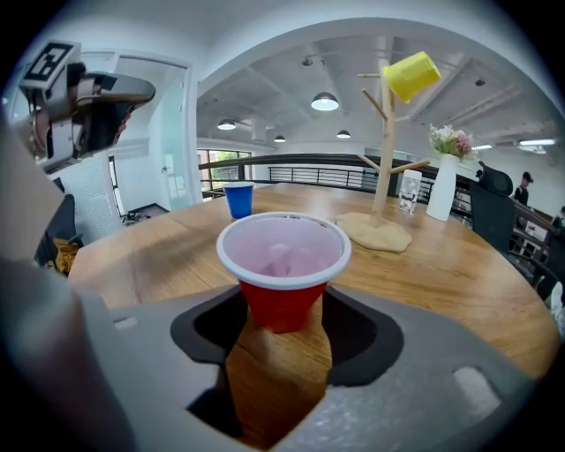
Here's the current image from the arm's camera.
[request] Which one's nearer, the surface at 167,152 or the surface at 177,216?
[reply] the surface at 177,216
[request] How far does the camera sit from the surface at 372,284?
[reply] around 12.2 centimetres
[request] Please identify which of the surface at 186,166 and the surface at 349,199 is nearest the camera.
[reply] the surface at 349,199
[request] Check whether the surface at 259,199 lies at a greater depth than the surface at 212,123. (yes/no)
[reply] no
